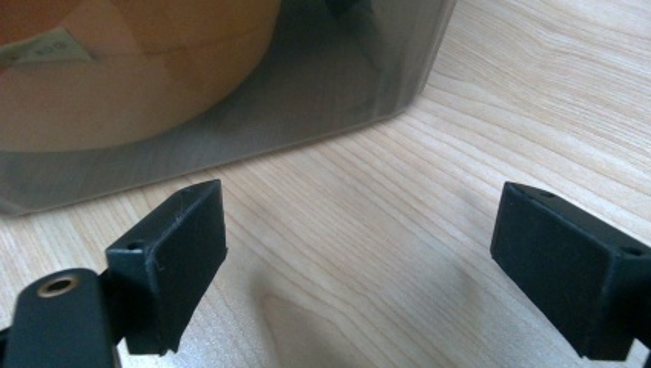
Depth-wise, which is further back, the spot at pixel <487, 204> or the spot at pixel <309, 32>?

spot at pixel <487, 204>

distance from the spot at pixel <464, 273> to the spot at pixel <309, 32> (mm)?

89

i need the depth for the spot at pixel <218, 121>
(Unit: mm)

114

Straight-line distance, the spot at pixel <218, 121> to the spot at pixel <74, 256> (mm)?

73

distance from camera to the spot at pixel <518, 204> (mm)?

82

